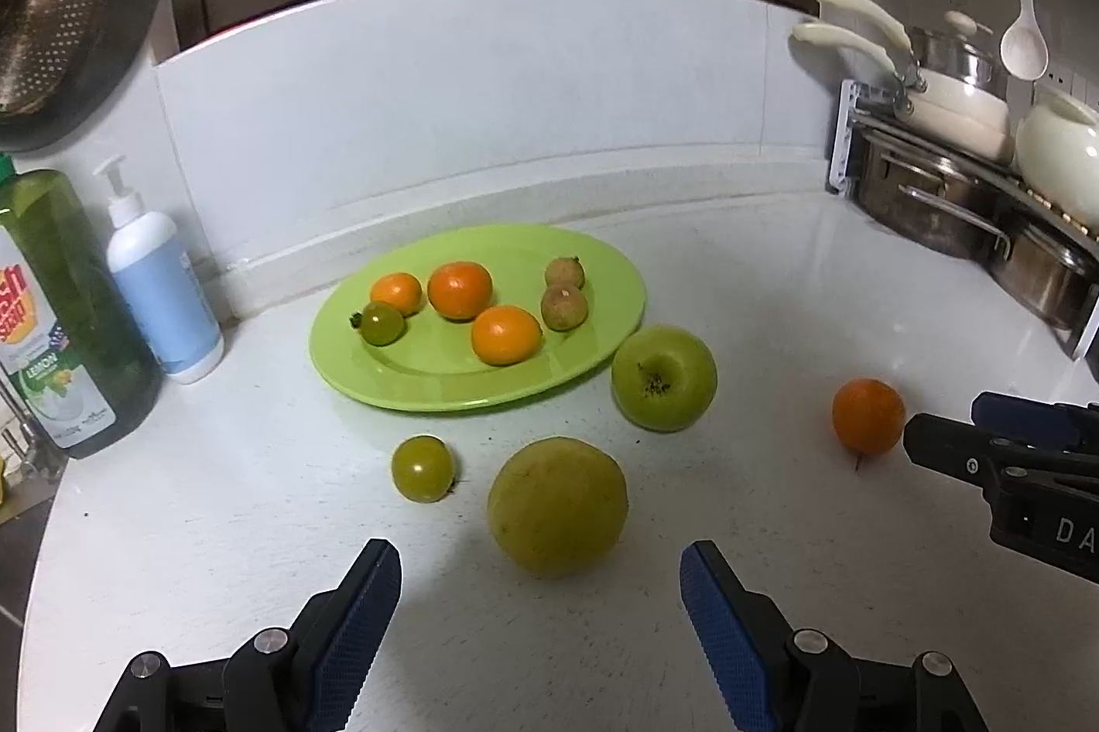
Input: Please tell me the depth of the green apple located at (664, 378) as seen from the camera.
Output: Around 0.201 m
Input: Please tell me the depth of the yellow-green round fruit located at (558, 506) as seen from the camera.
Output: Around 0.151 m
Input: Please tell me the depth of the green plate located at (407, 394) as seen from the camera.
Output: Around 0.231 m
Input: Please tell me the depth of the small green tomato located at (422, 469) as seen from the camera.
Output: Around 0.193 m
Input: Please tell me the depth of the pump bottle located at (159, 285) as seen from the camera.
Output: Around 0.237 m
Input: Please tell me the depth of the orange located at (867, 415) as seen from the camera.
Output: Around 0.183 m
